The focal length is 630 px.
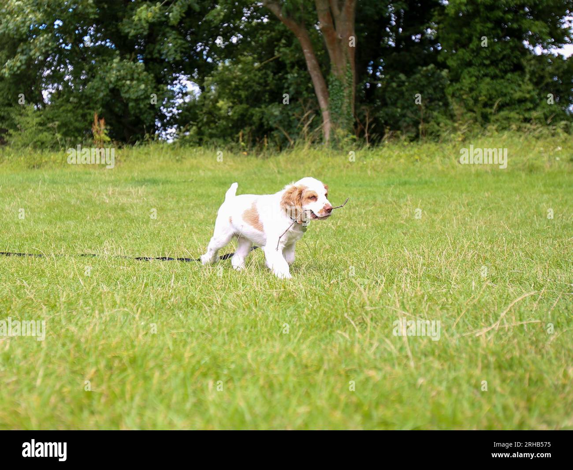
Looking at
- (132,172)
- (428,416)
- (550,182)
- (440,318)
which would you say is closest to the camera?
(428,416)

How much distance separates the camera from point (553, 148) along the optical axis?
15.7m

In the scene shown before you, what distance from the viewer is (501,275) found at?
5.19m

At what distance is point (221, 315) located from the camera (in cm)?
394

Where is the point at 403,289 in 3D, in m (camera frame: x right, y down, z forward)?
(0.81, 0.37, 4.39)

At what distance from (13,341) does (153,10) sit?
19155 millimetres

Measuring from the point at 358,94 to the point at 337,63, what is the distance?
406 cm

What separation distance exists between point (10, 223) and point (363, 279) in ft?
20.0

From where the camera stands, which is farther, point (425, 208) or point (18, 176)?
point (18, 176)

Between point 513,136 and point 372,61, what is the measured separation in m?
9.34

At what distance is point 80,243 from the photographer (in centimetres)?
755

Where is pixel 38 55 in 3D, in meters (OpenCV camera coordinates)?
(-8.49, -6.14, 21.73)

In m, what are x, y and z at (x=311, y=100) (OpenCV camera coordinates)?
(0.95, -5.03, 23.84)

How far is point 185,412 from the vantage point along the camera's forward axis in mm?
2537

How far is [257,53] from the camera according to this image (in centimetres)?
2611

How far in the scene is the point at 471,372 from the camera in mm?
2822

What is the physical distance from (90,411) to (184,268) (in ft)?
9.87

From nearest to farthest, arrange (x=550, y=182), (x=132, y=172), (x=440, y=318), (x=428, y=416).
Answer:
1. (x=428, y=416)
2. (x=440, y=318)
3. (x=550, y=182)
4. (x=132, y=172)

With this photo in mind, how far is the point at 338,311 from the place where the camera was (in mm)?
3914

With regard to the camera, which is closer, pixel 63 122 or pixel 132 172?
pixel 132 172

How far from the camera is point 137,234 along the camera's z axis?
8.27 metres

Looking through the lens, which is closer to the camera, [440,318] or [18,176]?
[440,318]

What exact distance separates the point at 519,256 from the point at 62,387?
4.69 m
